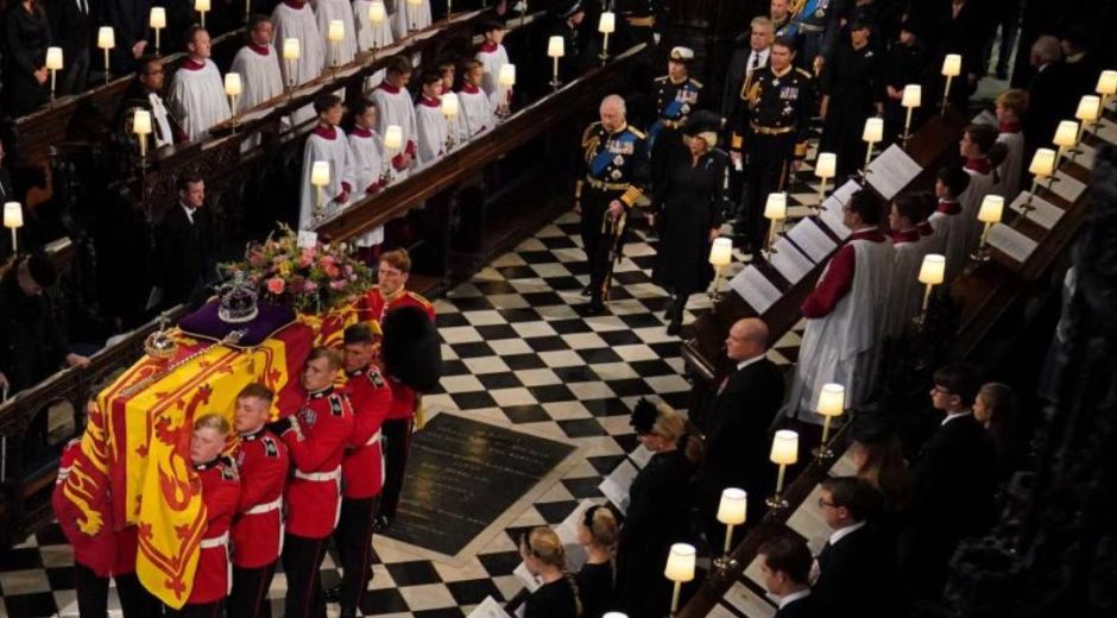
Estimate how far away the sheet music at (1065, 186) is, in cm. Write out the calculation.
Edges: (1054, 174), (1084, 190)
Actual size ≈ 24.9 cm
Apparent size = √((1084 - 1054)² + (190 - 174)²) = 34 px
Focal length ≈ 1830 px
Depth = focal length · actual size / apparent size = 1830 · 24.9 / 34 = 1340.2 cm
